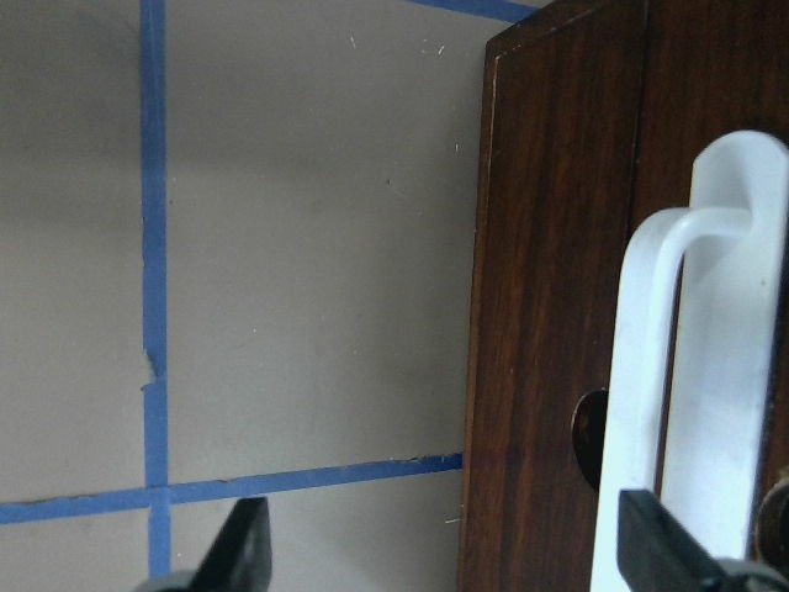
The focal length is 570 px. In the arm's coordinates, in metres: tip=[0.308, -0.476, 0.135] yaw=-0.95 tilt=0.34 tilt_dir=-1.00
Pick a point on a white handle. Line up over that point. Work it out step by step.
White handle: at (730, 234)
Going straight down, the gripper lands at: (328, 382)
Offset right in the picture ~ 0.076 m
Offset up in the picture ~ 0.075 m
Picture right, in the arm's axes = (cos(yaw), sin(yaw)) = (cos(-0.95), sin(-0.95)) = (0.582, -0.813)
Picture up, in the arm's axes = (-sin(yaw), cos(yaw)) = (0.813, 0.582)
Move = offset right * picture right + offset up * picture up = 0.076 * (0.582, -0.813) + 0.075 * (0.813, 0.582) = (0.105, -0.018) m
Target = tip + move = (0.308, -0.476) + (0.105, -0.018) = (0.413, -0.494) m
Length of the move = sqrt(0.105**2 + (-0.018)**2) = 0.107 m
Already lined up (within 0.02 m)? 0.107 >= 0.02, so no
